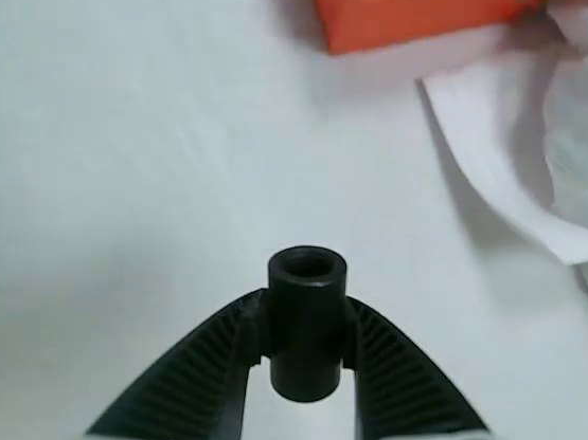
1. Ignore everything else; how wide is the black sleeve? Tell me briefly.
About 0.8 in, judging by the image.
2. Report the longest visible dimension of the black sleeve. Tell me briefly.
1.8 in end to end.
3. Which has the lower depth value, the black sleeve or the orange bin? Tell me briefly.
That's the black sleeve.
